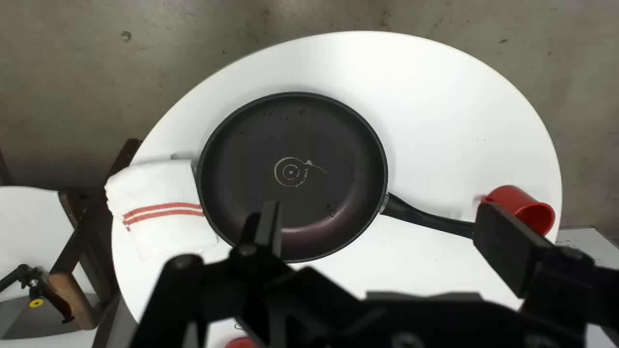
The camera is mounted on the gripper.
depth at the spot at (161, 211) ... 59 cm
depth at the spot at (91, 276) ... 101 cm
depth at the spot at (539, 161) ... 67 cm
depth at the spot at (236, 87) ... 56 cm
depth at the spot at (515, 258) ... 13 cm
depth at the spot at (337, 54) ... 55 cm
